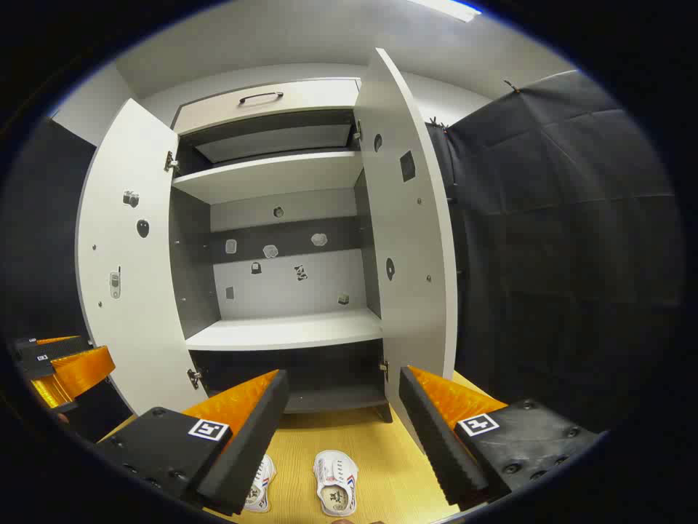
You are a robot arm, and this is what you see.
Is the distance from the camera to the spot at pixel 324,201 smaller than the distance from the camera to the spot at pixel 188,391? (Y/N)
=> N.
How far do you reckon the open shoe cabinet at pixel 279,218 is from the spot at pixel 384,233? Use a full sentence.
=> The estimated distance from the spot at pixel 384,233 to the open shoe cabinet at pixel 279,218 is 43.8 centimetres.
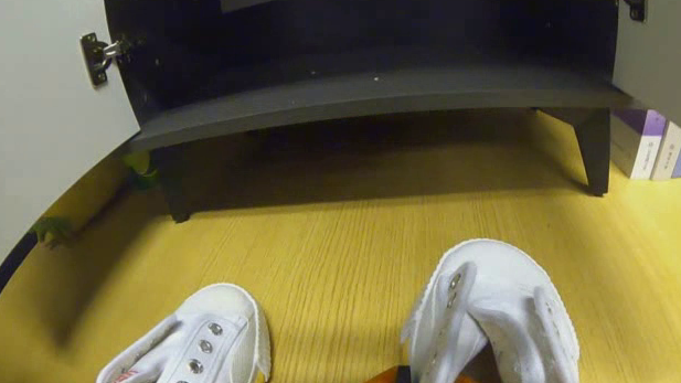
Is the distance from the camera to the open cabinet at pixel 368,94 smaller than the distance from the camera to the spot at pixel 234,59? (Y/N)
=> Y.
How far do you reckon the spot at pixel 219,193 is from the open cabinet at pixel 368,94? Use a full sentence.
=> The estimated distance from the open cabinet at pixel 368,94 to the spot at pixel 219,193 is 25.8 centimetres.
